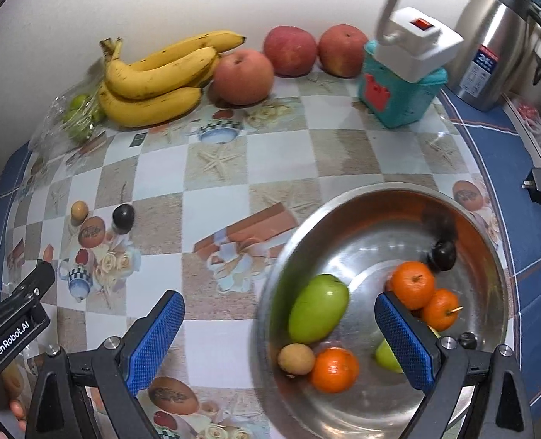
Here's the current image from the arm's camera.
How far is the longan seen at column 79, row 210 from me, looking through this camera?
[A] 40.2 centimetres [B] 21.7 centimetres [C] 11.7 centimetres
[B] 21.7 centimetres
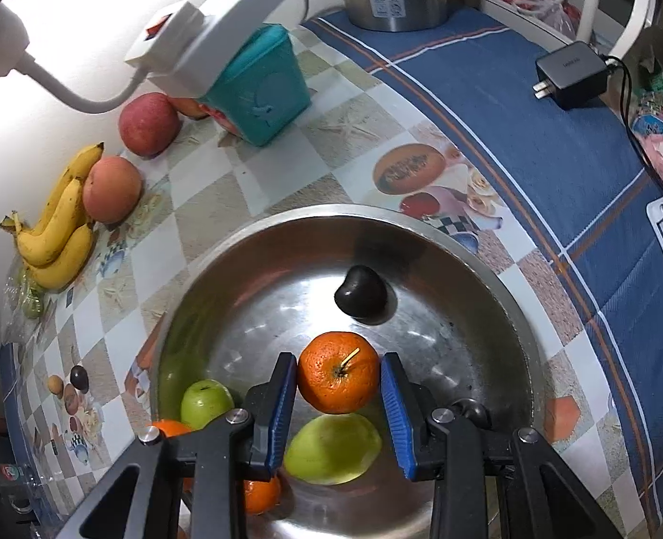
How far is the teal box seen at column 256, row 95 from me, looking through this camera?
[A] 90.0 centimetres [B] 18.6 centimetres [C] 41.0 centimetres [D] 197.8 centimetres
[B] 18.6 centimetres
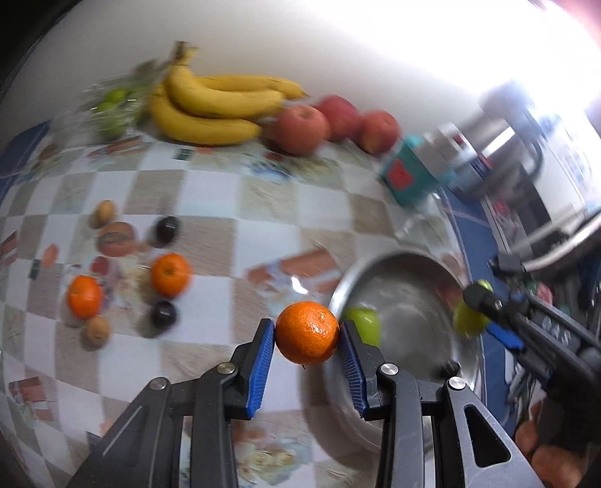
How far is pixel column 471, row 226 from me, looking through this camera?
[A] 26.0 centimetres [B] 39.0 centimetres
[B] 39.0 centimetres
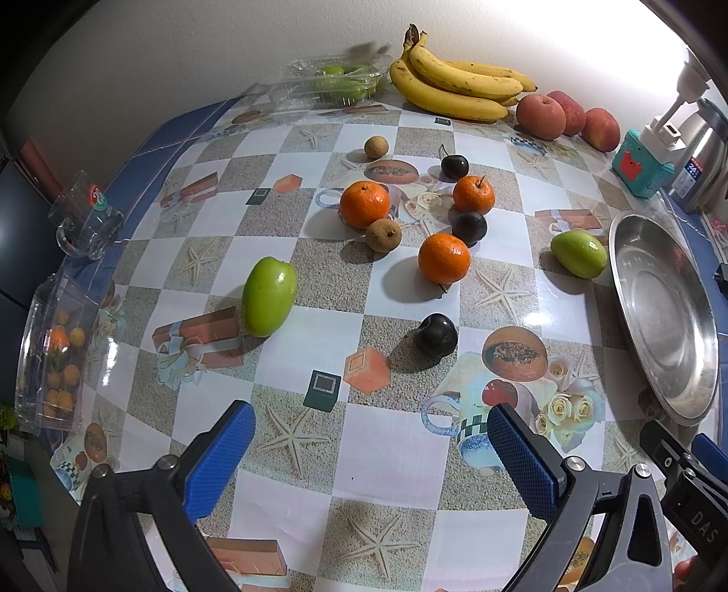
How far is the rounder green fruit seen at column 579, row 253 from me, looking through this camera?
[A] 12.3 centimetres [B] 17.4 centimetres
[B] 17.4 centimetres
